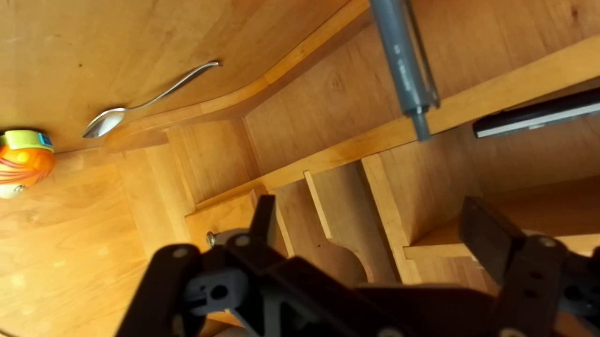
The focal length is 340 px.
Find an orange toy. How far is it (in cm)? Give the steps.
Location: (25, 164)
Endpoints: (27, 130), (27, 186)
Apparent size = 186 - 130 = 56 px
Physical size ≈ 7.1 cm
Distance from the camera = focal length × physical size / apparent size = 340 × 7.1 / 56 = 43.1 cm
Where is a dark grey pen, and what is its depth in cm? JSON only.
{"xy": [402, 60], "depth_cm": 12.3}
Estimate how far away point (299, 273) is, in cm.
9.1
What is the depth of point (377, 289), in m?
0.095
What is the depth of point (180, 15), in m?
0.293
